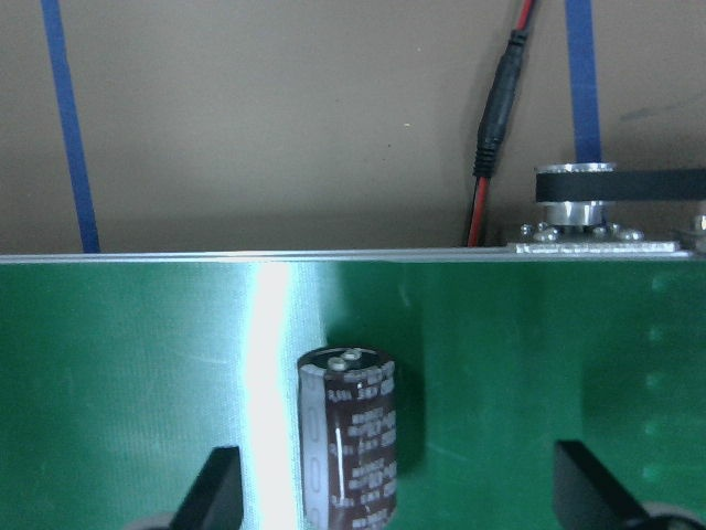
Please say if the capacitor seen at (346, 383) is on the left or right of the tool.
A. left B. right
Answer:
A.
